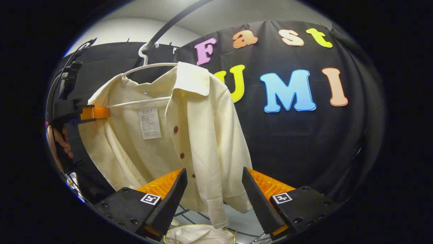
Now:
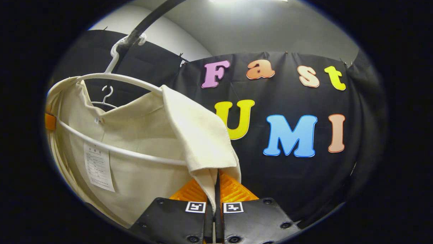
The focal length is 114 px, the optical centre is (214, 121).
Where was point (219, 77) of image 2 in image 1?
[209, 53]
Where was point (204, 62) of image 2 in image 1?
[194, 44]
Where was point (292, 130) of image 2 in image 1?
[286, 85]
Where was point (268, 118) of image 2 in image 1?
[261, 77]
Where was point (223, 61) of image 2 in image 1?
[209, 39]
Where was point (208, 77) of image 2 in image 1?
[200, 56]
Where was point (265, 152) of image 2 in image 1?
[265, 109]
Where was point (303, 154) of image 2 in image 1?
[304, 108]
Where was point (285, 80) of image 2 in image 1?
[269, 43]
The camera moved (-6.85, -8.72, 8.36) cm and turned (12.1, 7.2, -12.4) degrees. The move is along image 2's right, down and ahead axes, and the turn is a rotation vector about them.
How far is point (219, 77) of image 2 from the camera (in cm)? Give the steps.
In image 1: (209, 53)
Lens distortion: too large to triangulate
Estimated depth ≈ 92.8 cm
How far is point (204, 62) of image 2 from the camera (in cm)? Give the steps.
In image 1: (194, 44)
Lens distortion: too large to triangulate
Estimated depth ≈ 106.5 cm
